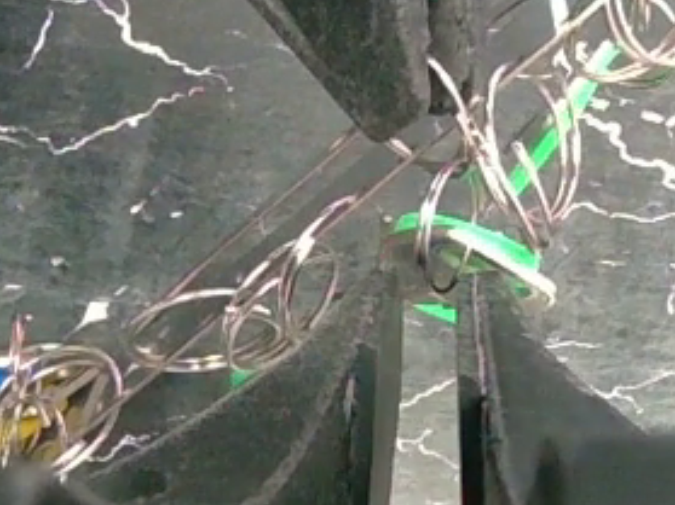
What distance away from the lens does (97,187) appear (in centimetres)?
24.4

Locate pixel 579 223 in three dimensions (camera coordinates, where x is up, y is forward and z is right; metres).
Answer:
(0.007, 0.258, 0.061)

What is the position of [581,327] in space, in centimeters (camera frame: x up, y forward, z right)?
(-1.8, 24.9, 5.9)

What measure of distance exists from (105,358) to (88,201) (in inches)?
1.42

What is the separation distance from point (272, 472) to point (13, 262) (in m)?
0.169

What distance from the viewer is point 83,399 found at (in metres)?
0.232

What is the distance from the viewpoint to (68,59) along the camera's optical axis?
253 millimetres

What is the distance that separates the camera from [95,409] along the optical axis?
0.756 ft

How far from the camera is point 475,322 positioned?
0.393 feet

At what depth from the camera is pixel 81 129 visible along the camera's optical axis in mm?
248

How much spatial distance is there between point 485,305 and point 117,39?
0.159 m

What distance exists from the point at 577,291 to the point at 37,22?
14.3 cm

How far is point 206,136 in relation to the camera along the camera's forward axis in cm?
25.1

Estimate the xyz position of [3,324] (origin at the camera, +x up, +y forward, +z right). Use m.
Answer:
(-0.015, 0.232, -0.069)

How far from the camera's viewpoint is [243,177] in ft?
0.818

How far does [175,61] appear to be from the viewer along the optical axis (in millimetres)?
256
